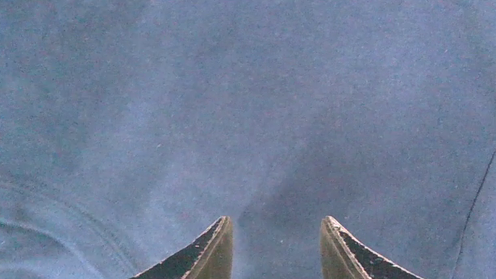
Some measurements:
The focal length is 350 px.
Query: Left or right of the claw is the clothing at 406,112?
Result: Measured against the claw, the clothing at 406,112 lies right.
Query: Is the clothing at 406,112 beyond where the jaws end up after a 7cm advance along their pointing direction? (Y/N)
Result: N.
